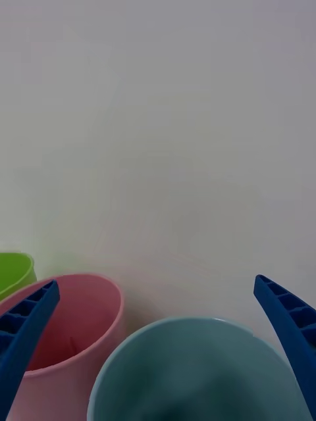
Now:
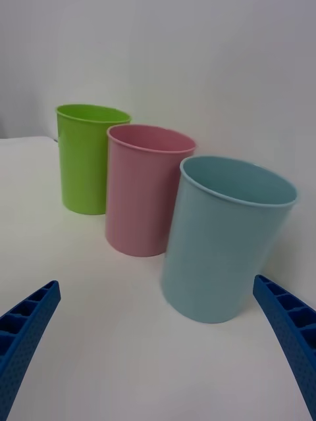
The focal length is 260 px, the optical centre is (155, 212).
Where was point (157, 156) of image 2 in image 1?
[54, 372]
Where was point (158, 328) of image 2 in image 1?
out of view
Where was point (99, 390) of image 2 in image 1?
out of view
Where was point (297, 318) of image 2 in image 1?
on the gripper
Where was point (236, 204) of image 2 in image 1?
out of view
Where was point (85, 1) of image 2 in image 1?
out of view
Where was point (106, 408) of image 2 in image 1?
out of view
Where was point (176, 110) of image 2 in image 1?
[87, 238]
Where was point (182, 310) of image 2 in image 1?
out of view
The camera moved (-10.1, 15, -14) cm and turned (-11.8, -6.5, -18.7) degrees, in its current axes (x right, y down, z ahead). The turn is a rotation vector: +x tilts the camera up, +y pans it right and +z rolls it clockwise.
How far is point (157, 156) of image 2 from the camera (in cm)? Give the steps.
Same point in image 1: (54, 372)
Lens distortion: too large to triangulate
Estimated depth ≈ 40.4 cm
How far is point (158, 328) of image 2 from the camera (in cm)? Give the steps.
Same point in image 1: out of view, so can't triangulate
Estimated depth ≈ 38.7 cm
